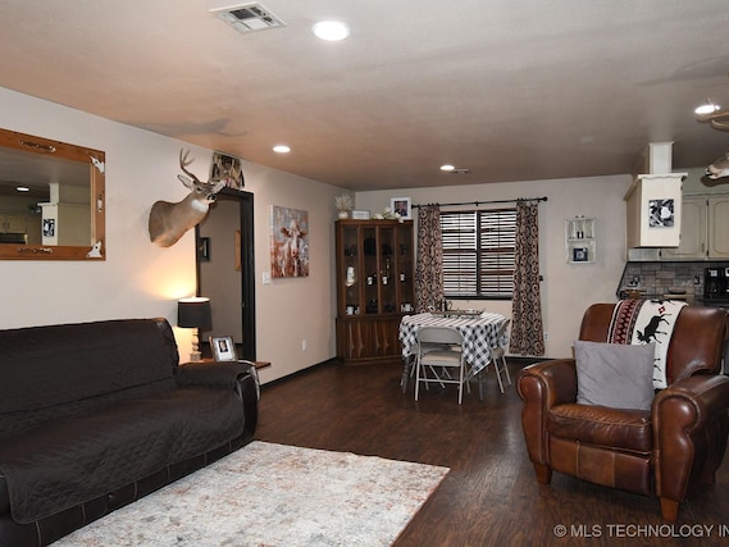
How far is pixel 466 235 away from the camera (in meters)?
7.51

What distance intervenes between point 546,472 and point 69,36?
11.4 ft

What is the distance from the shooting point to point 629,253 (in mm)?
6562

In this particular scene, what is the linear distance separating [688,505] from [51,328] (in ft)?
12.7

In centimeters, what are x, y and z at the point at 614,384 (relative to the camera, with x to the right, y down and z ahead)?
(153, 68, 323)

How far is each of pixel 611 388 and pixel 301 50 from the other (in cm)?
265

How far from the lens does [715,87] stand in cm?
331

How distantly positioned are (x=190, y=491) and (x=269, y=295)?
9.73 ft

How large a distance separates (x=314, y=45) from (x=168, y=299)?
8.88 ft

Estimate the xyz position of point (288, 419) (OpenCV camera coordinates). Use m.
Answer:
(-0.66, 1.28, 4.68)

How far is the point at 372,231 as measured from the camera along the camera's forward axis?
746cm

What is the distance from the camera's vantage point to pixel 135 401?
133 inches

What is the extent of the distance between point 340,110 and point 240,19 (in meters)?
1.47

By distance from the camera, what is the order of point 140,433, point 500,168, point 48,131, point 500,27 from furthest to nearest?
point 500,168, point 48,131, point 140,433, point 500,27

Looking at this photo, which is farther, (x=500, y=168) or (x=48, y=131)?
(x=500, y=168)

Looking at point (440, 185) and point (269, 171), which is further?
point (440, 185)

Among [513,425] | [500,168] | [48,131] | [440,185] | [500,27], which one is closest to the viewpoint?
[500,27]

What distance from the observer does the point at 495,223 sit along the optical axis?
7.34 metres

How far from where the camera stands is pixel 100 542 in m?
2.63

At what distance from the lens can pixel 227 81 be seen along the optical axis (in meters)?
3.20

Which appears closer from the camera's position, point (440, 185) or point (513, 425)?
point (513, 425)

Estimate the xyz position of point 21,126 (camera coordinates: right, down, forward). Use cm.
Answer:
(-218, -94, 344)

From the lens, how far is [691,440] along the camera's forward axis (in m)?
2.62
